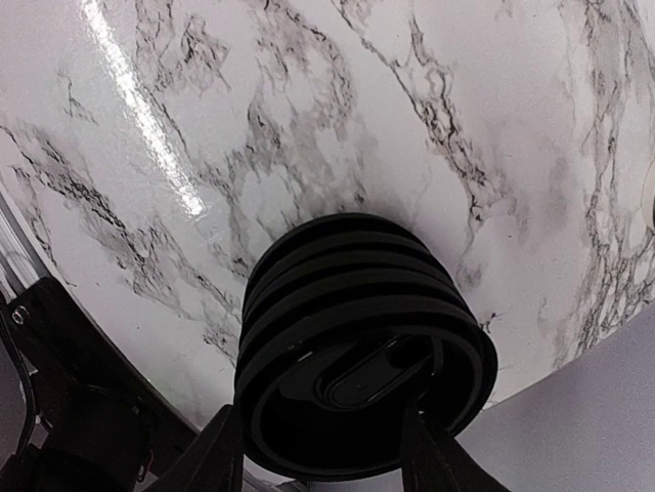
Check if point (x=564, y=466) is closer to camera than point (x=20, y=289). Reply YES or NO. Answer: NO
Judging from the image, how far is point (x=564, y=466) from point (x=20, y=289) (inches)? Just the number. Answer: 16.9
is point (x=440, y=49) nearer to camera compared to point (x=421, y=424)
Reply YES or NO. Answer: NO
